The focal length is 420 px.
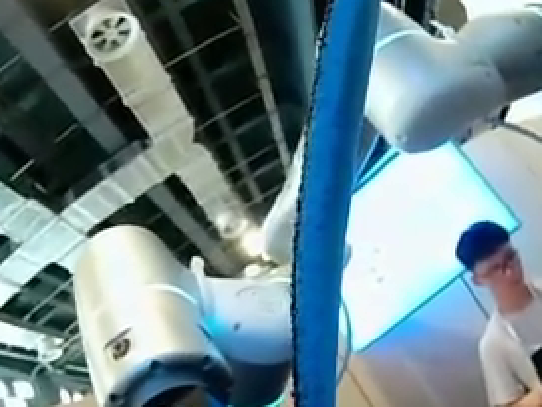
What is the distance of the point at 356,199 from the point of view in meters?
2.028

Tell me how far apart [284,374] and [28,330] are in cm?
670.6

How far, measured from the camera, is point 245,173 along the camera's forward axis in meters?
6.772

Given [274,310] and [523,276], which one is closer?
[274,310]

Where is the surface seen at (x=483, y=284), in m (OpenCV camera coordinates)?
(0.711, 0.247, 1.263)

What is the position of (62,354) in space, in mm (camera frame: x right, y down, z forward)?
(-3650, 2313, 6234)

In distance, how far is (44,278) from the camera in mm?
5615

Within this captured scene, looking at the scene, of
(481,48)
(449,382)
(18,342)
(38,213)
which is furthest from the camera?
(18,342)

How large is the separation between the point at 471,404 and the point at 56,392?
6782mm

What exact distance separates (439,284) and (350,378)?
0.817 metres

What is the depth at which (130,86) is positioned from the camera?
4.272 meters

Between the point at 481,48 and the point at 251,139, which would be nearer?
the point at 481,48

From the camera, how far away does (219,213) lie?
6.240 metres

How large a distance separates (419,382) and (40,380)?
6704 mm

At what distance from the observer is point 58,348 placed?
611.6 cm

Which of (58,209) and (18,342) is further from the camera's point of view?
(18,342)

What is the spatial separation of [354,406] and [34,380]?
20.747ft

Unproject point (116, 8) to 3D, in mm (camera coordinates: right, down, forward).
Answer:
(-1544, -2017, 3682)

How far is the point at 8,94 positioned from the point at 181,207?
3096mm

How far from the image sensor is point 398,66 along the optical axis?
1.324 ft

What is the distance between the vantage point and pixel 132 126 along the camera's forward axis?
5.217 metres

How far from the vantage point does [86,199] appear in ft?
15.644

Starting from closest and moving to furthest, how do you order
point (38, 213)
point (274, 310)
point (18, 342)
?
point (274, 310) → point (38, 213) → point (18, 342)
